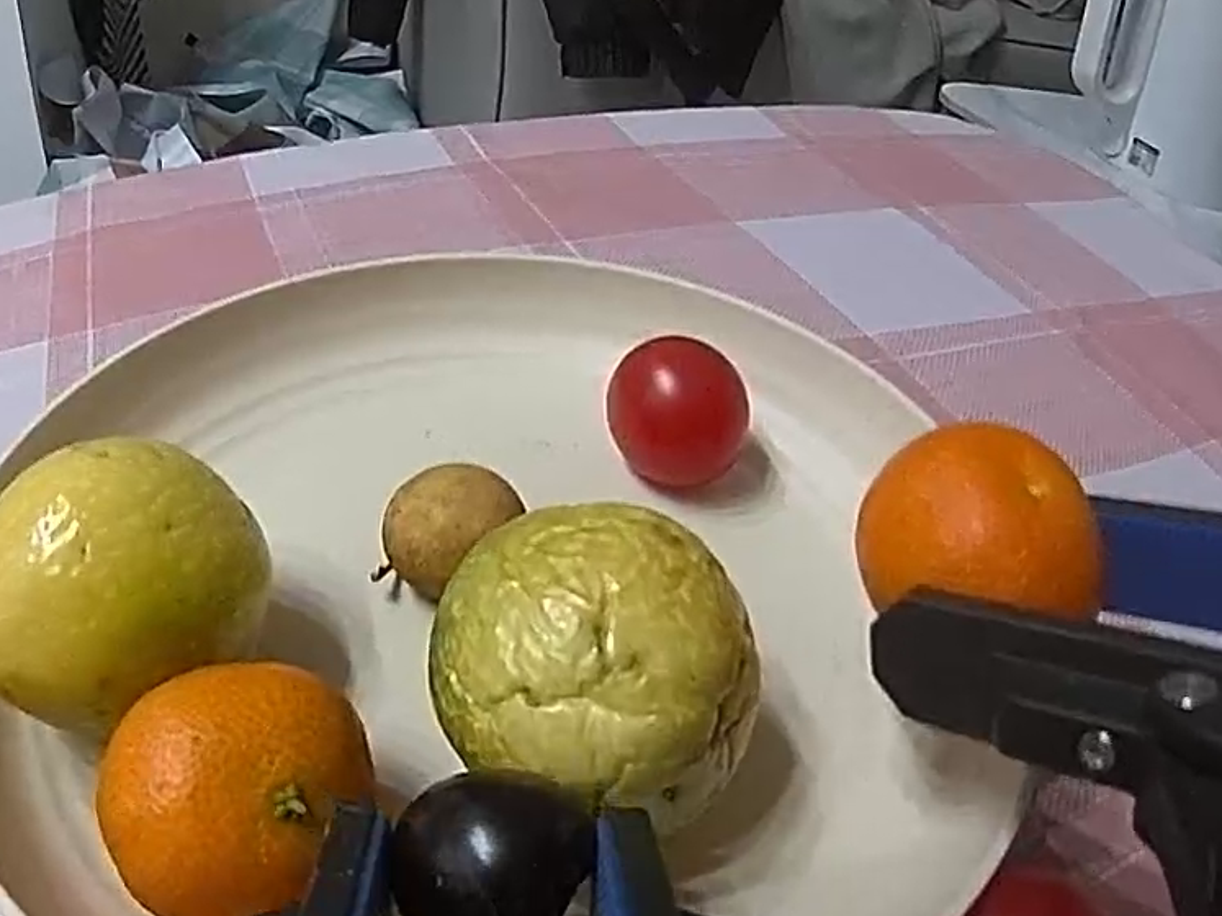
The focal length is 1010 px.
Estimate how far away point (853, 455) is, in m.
0.247
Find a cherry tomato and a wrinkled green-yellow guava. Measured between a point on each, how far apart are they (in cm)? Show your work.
Cherry tomato: pixel (679, 413), depth: about 23.5 cm
Wrinkled green-yellow guava: pixel (597, 663), depth: about 15.2 cm
Difference in the image plane: about 5.9 cm
Depth difference = 23.5 - 15.2 = 8.3 cm
Straight-line distance = sqrt(difference in the image plane^2 + depth difference^2) = sqrt(5.9^2 + 8.3^2) = 10.2 cm
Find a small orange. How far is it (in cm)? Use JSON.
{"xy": [233, 794], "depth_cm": 14.7}
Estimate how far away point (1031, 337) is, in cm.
32.9
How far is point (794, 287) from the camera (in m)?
0.346
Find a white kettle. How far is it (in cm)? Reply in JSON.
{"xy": [1178, 58], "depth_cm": 68.4}
